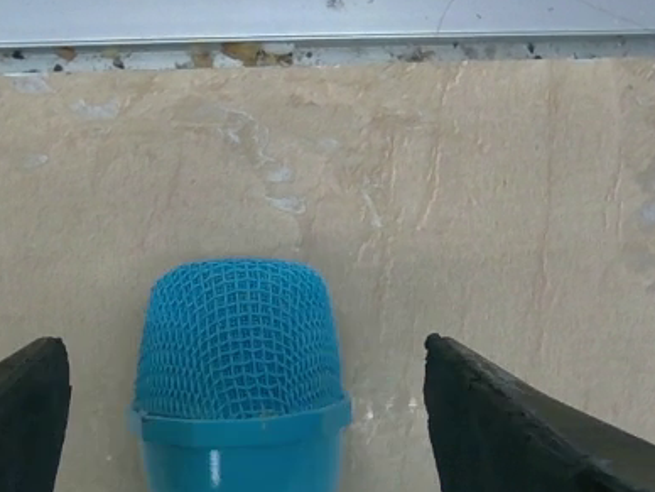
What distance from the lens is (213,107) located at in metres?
0.194

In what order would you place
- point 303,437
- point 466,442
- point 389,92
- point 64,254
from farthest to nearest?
point 389,92
point 64,254
point 303,437
point 466,442

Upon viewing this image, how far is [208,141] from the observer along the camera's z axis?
0.633 ft

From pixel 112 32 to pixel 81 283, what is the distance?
0.223 feet

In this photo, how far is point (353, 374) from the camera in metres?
0.193

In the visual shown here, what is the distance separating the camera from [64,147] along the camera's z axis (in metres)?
0.185

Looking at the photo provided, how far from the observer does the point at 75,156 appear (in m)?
0.186

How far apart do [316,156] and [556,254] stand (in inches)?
2.81

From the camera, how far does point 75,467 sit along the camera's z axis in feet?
0.579

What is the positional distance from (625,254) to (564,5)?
0.074 metres

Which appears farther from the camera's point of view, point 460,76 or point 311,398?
point 460,76

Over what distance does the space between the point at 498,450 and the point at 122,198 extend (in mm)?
120

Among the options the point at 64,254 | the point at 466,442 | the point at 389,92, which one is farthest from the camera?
the point at 389,92

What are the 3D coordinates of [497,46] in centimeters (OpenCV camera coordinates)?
(4.8, -5.7, 21.6)

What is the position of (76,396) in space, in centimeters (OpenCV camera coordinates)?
(-6.3, 3.8, 17.8)

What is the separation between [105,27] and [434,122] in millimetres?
93

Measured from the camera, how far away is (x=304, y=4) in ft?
0.669

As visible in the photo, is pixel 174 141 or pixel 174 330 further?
pixel 174 141

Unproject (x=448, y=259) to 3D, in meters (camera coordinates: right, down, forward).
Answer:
(0.032, 0.004, 0.202)

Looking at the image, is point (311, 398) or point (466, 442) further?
point (311, 398)

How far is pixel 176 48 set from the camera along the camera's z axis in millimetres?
198

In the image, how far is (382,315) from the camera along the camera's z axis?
0.197 m

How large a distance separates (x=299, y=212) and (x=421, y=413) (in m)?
0.062
